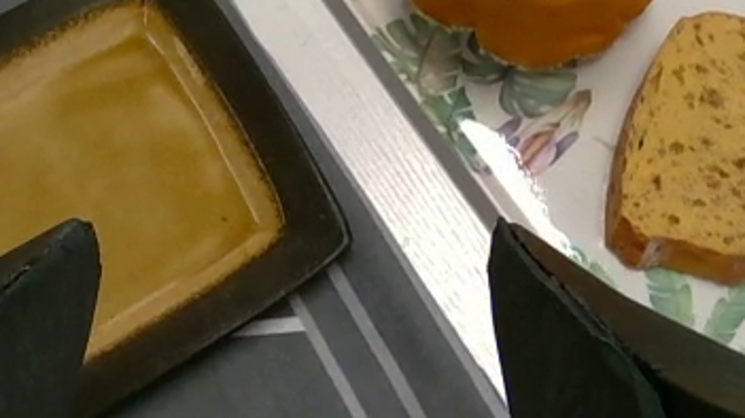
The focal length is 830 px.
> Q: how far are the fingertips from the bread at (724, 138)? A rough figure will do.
26 centimetres
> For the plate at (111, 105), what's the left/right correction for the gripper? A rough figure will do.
Left by 10 centimetres
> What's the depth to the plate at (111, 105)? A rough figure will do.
41 centimetres
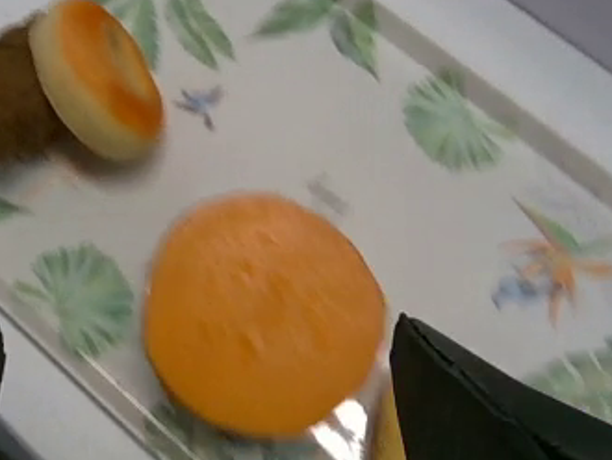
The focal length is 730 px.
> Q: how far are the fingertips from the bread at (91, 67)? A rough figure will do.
27 centimetres
